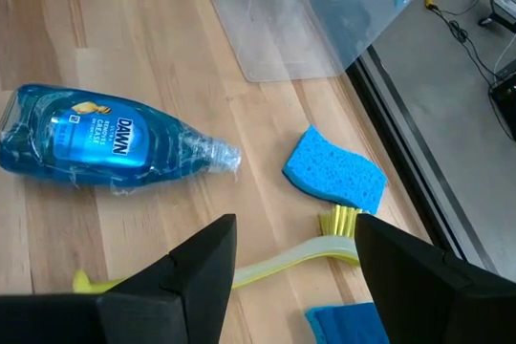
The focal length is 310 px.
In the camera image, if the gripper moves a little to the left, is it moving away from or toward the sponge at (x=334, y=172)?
away from
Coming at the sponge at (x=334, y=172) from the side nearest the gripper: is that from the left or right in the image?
left
